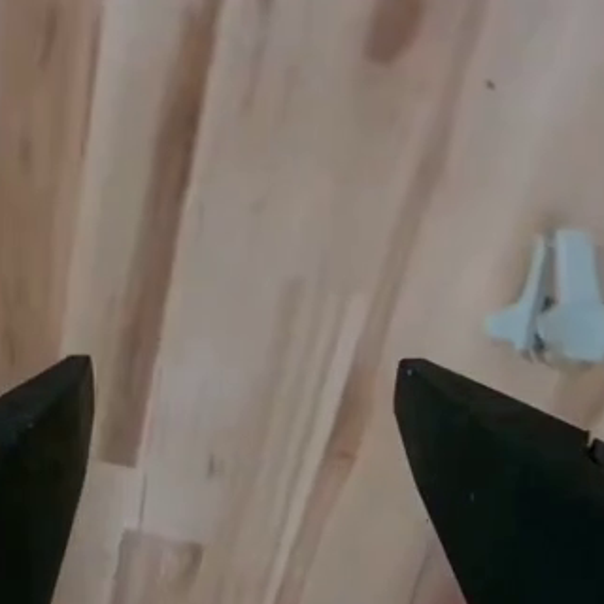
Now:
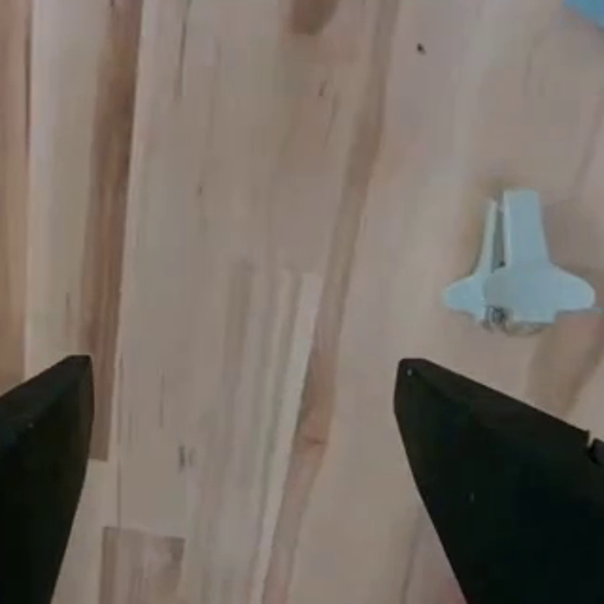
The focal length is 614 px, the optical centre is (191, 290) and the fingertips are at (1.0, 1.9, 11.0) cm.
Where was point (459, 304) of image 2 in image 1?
[500, 332]
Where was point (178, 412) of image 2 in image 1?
[211, 422]
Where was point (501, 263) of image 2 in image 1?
[549, 298]
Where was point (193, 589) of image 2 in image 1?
[206, 593]
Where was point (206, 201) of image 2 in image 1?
[263, 218]
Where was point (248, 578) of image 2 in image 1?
[262, 583]
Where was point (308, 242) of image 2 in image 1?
[359, 265]
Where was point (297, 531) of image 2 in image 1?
[317, 539]
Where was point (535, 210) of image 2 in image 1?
[588, 251]
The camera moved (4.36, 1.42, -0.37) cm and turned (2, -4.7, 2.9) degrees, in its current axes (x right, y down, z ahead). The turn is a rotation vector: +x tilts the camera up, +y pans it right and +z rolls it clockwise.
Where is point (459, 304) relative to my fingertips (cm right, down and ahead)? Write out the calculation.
In image 1: (500, 332)
Lens distortion: small
Without the rotation = (500, 332) rotated by (-2, 4.7, -2.9) degrees = (569, 338)
Shift in x = 569 - 459 = 110 px
Pixels from centre = 569 - 191 = 378 px
Depth = (focal length × move right - pixels from centre × move ahead) / shift = (614 × 4.36 - 378 × (-0.37)) / 110 = (2677.04 - (-139.86)) / 110 = 2816.9 / 110 = 25.6 cm
Right of the camera = (x - centre x) × depth / focal length = (459 - 191) × 25.6 / 614 = 11.2 cm
Down from the camera = (y - centre y) × depth / focal length = (304 - 290) × 25.6 / 614 = 0.6 cm
Offset = (right, down, depth) - fingertips = (11.2, 0.6, 25.6) - (1.0, 1.9, 11.0) = (10.2, -1.3, 14.6) cm
Between the fingers? no
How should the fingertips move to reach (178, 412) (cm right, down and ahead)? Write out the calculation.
In image 1: (211, 422)
Lens distortion: small
Without the rotation = (211, 422) rotated by (-2, 4.7, -2.9) degrees = (269, 443)
Shift in x = 269 - 178 = 91 px
Pixels from centre = 269 - 191 = 78 px
Depth = (focal length × move right - pixels from centre × move ahead) / shift = (614 × 4.36 - 78 × (-0.37)) / 91 = (2677.04 - (-28.86)) / 91 = 2705.9 / 91 = 29.7 cm
Right of the camera = (x - centre x) × depth / focal length = (178 - 191) × 29.7 / 614 = -0.6 cm
Down from the camera = (y - centre y) × depth / focal length = (412 - 290) × 29.7 / 614 = 5.9 cm
Offset = (right, down, depth) - fingertips = (-0.6, 5.9, 29.7) - (1.0, 1.9, 11.0) = (-1.6, 4.0, 18.7) cm
Between the fingers? no
